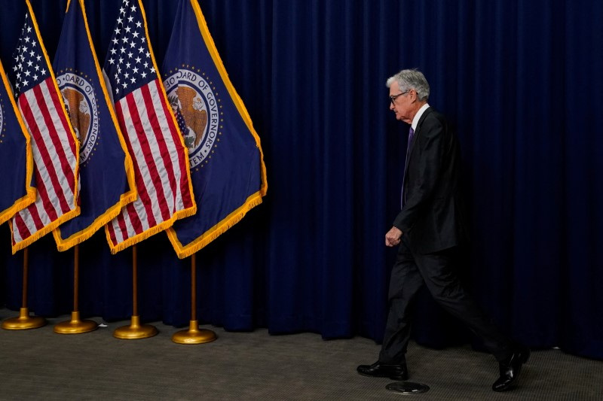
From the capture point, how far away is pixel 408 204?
2.97m

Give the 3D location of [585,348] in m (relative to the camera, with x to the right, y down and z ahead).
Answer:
(1.45, 0.76, 3.47)

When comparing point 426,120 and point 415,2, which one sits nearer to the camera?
point 426,120

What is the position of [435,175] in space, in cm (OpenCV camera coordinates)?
(58, -11, 294)

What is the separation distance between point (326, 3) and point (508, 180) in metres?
1.45

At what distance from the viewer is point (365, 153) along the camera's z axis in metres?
3.92

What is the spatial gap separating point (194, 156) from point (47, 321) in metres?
1.56

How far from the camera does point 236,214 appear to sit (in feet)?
12.7

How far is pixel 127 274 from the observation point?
449 cm

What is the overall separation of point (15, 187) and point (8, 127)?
0.38m

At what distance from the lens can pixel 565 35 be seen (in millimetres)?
3473

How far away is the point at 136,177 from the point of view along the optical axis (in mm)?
3984

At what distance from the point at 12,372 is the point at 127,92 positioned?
5.46 ft

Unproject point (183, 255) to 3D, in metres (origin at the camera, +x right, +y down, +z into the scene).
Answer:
(-0.69, 0.32, 3.96)

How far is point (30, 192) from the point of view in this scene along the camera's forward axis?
416 cm

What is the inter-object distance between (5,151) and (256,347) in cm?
202

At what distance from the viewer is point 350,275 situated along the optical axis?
3.96 meters

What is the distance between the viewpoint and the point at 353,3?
3902 mm

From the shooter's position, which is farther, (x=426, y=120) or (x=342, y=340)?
(x=342, y=340)

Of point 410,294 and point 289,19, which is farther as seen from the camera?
point 289,19

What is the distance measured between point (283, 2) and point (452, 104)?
1.20m
